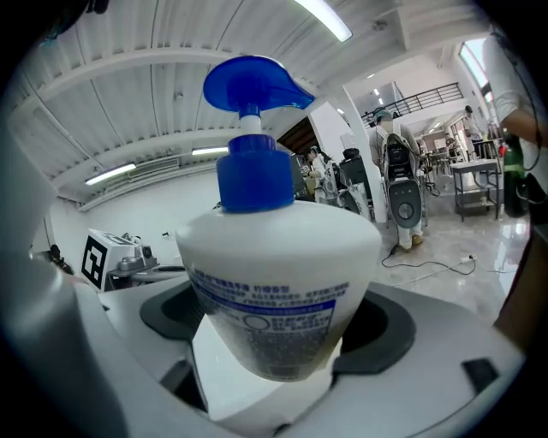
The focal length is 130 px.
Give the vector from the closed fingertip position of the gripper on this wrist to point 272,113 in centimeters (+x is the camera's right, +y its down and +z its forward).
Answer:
(1.5, -242.7, 239.3)

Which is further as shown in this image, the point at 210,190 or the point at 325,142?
the point at 210,190

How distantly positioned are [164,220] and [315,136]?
4885mm

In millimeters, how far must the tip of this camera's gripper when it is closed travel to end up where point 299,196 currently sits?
3210

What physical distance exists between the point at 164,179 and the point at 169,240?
169.9 cm

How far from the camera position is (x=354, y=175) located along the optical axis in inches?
91.59

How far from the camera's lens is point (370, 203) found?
2.20 meters

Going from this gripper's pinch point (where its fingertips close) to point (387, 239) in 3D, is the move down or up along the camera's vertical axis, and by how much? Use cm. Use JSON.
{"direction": "down", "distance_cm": 27.2}

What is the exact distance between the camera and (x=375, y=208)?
6.556 ft

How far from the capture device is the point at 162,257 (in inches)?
111.24

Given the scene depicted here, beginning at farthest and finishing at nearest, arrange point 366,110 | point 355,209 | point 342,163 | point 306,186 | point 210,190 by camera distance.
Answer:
point 366,110 > point 210,190 > point 306,186 > point 342,163 > point 355,209

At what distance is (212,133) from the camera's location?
2.37 m

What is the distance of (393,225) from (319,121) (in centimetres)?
278.6

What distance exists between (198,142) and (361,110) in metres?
8.15

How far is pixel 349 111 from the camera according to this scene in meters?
1.74

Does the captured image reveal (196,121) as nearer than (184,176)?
Yes

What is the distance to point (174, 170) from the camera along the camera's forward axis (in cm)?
285.0

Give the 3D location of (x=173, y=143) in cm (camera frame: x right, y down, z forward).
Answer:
(-197.1, -147.4, 200.4)

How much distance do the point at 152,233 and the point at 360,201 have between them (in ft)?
15.88

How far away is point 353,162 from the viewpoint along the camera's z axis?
2263 millimetres

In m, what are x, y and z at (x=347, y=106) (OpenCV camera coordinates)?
(1.349, -1.998, 1.718)

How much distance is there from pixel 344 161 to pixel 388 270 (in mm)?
2249

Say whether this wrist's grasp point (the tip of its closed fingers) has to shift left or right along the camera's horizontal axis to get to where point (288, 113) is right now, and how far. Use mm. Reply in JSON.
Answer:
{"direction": "right", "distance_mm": 383}

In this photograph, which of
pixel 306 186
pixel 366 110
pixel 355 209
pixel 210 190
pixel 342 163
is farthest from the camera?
pixel 366 110

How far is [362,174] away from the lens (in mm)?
2185

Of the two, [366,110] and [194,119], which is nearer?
[194,119]

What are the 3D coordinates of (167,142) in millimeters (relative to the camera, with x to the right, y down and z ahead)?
(-2027, -1446, 1890)
